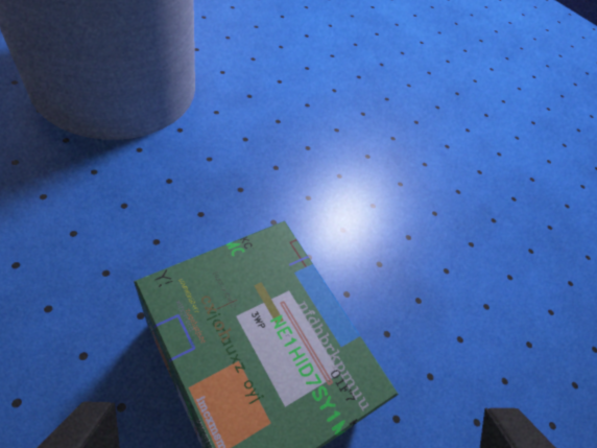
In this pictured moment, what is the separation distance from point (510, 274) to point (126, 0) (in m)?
0.222

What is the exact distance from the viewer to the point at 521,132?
29.5 cm

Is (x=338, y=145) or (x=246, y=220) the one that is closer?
(x=246, y=220)

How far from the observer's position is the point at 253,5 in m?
0.315

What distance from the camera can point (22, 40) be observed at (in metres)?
0.181

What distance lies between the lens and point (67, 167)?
0.682ft

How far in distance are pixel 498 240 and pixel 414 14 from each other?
0.217 m

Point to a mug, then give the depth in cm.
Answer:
[98, 39], 17.6 cm

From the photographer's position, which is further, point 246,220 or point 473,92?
point 473,92

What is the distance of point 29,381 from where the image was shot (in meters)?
0.153

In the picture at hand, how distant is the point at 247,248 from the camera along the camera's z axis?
153mm

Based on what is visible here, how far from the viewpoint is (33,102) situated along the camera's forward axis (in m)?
0.220

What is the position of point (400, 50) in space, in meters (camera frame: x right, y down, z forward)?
(0.076, -0.129, 0.320)

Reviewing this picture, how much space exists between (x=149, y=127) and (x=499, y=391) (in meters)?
0.215

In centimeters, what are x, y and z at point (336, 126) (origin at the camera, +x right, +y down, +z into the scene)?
(2.3, -5.9, 26.1)

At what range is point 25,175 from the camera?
0.658 feet

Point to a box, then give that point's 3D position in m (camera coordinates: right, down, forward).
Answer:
(260, 356), at (-0.012, 0.042, 0.132)

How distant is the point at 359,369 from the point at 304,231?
9.1 centimetres

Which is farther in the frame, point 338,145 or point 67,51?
point 338,145
